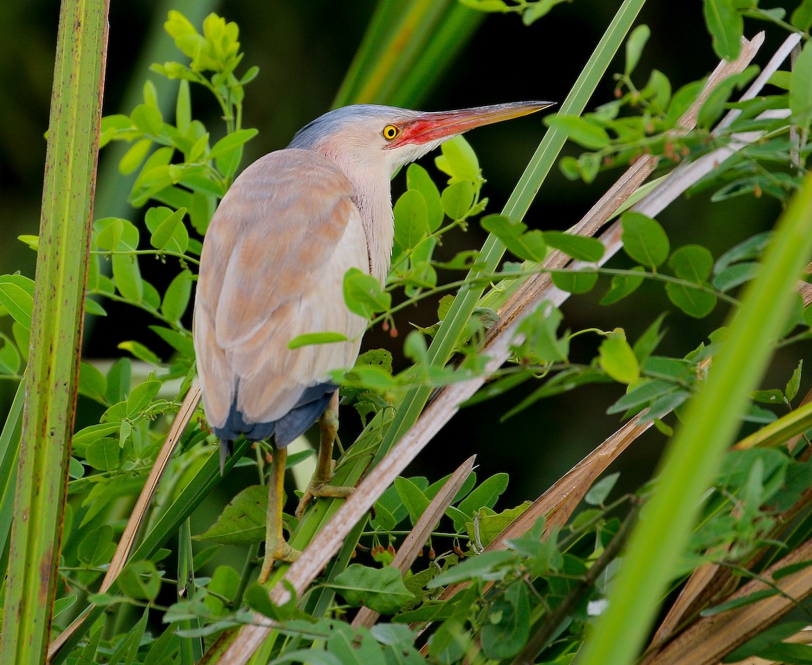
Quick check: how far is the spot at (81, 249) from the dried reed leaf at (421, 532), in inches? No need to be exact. 8
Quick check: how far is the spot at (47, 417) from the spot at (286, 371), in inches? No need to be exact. 5
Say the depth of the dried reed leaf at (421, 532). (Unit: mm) 589
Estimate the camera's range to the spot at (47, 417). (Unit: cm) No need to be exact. 56
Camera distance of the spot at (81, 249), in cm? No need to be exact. 57
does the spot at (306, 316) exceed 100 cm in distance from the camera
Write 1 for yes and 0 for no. 0
